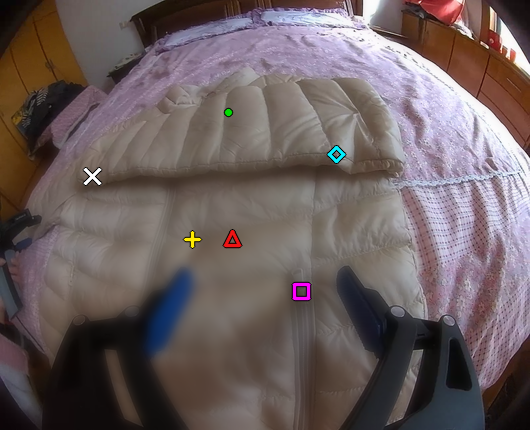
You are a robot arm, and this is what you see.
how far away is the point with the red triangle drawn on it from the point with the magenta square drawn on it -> roughly 6 cm
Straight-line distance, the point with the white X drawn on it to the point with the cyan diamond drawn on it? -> roughly 29 cm
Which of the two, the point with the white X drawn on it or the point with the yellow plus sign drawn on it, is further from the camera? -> the point with the white X drawn on it
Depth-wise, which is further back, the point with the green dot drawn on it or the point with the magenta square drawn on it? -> the point with the green dot drawn on it
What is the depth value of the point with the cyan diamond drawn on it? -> roughly 15 cm
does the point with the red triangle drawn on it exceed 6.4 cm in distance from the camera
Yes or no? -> yes
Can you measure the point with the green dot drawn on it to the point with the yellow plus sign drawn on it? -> roughly 14 cm
